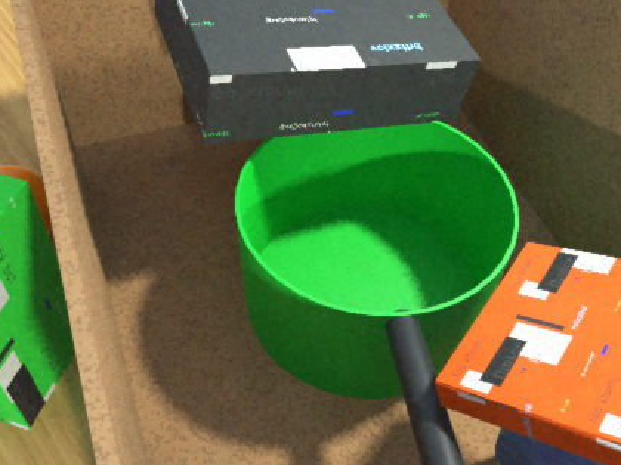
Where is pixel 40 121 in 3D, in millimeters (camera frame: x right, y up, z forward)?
(-149, 61, 408)

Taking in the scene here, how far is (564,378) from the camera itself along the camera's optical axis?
367 mm

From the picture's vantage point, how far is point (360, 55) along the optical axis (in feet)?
1.679

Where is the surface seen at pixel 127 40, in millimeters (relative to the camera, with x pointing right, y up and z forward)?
(-159, 167, 645)

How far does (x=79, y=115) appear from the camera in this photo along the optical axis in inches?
26.96

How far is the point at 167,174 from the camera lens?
0.688 m

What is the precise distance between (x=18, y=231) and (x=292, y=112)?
19.6 cm

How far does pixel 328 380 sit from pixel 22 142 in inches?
15.66

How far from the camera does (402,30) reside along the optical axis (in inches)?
21.38

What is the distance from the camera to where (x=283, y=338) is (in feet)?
1.709

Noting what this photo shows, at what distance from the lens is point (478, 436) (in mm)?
525

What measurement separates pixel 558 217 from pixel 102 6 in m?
0.426

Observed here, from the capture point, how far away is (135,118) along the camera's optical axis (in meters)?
0.709

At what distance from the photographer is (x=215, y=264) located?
620 millimetres

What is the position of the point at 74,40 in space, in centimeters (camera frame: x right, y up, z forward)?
(-20.0, 16.2, 62.8)
